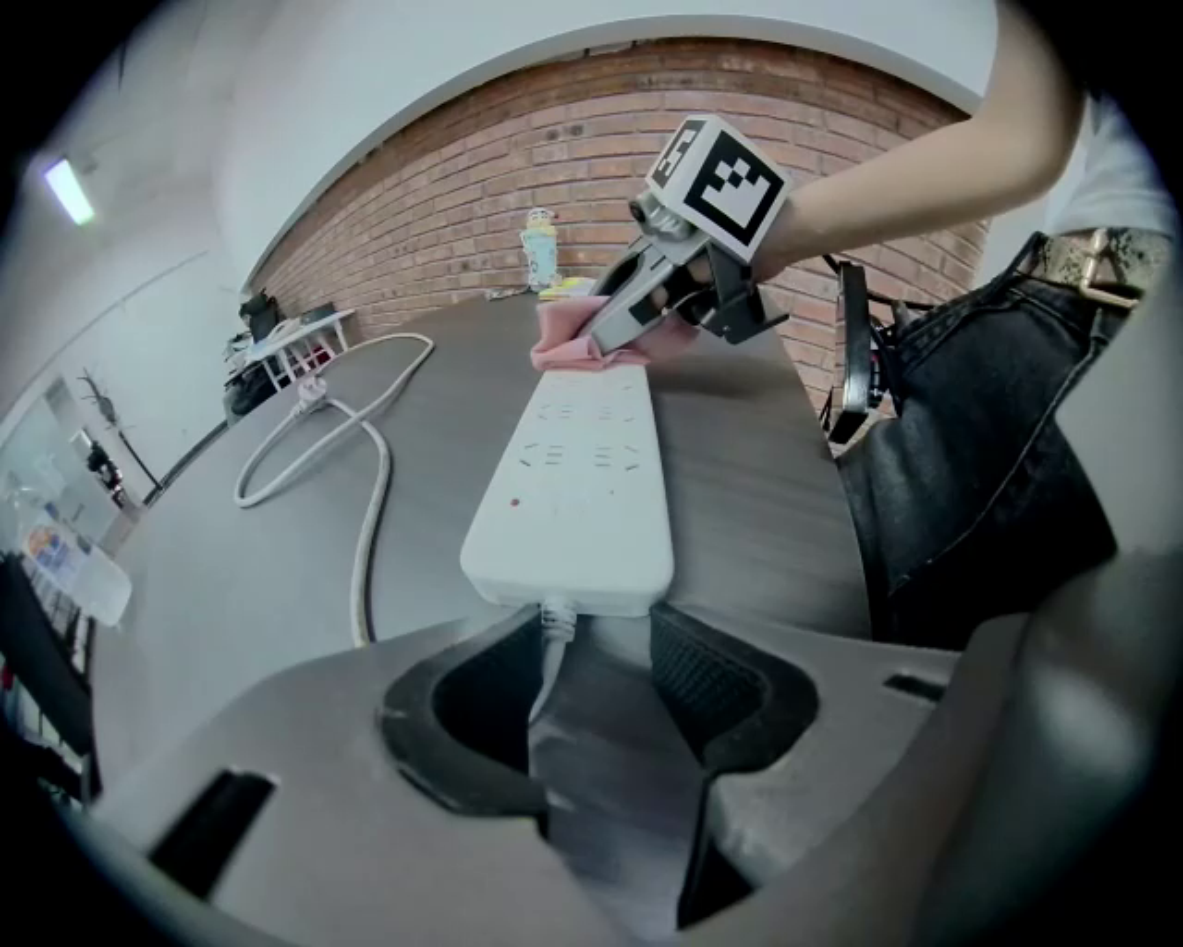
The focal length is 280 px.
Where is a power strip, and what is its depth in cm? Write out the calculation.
Location: (572, 487)
Endpoints: (485, 491), (664, 491)
Size in pixels = 664 - 485 = 179 px
Actual size ≈ 8.3 cm
Depth = focal length * actual size / size in pixels = 280 * 8.3 / 179 = 13.0 cm
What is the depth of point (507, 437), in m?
0.208
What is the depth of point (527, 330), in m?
0.422
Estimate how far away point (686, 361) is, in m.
0.311
